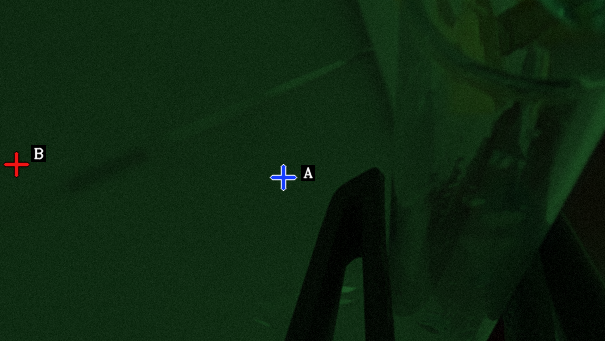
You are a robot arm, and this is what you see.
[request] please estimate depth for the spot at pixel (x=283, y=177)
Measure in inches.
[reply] Approx. 17.7 inches.
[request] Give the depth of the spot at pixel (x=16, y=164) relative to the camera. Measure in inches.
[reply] Approx. 15.3 inches.
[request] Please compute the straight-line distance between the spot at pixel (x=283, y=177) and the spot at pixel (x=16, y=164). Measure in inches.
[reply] Approx. 5.8 inches.
